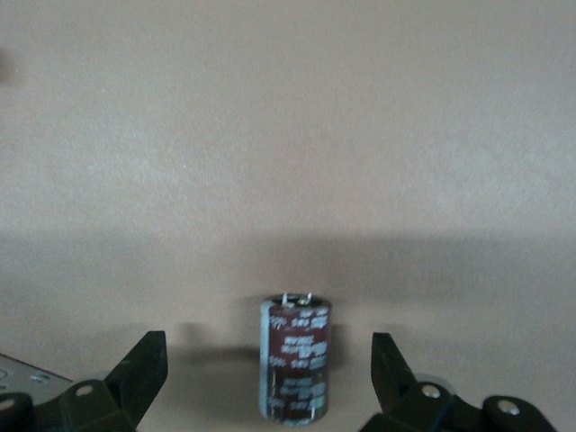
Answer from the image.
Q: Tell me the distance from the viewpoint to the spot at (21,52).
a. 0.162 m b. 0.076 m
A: a. 0.162 m
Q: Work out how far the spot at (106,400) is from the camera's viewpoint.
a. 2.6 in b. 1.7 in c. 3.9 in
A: c. 3.9 in
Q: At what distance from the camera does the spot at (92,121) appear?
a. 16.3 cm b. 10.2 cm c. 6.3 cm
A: a. 16.3 cm
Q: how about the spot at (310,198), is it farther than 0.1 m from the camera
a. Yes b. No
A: a. Yes
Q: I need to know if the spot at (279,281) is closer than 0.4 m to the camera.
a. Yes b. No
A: a. Yes
